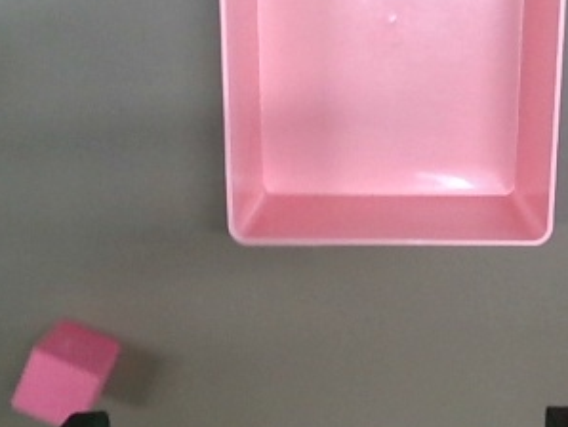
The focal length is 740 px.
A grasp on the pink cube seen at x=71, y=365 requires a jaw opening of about 6.7 cm.
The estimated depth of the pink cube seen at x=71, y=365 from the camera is 63.0 cm.
